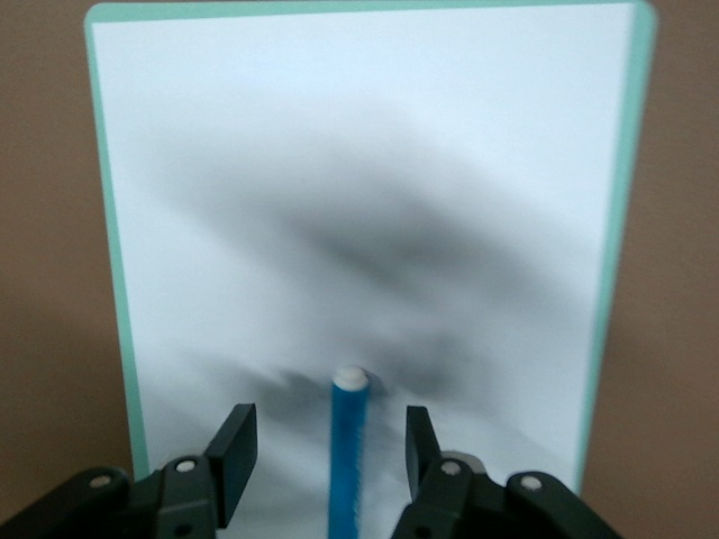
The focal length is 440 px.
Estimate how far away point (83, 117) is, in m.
0.188
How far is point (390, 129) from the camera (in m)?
0.176
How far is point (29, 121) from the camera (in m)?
0.191
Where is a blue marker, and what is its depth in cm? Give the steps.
Pixel: (351, 382)
Endpoints: (331, 452), (361, 454)
Size in the image = √((361 - 331)² + (454 - 452)²) = 30 px
Physical size ≈ 1.4 cm
Distance from the camera = focal length × physical size / size in the image = 440 × 1.4 / 30 = 20.5 cm
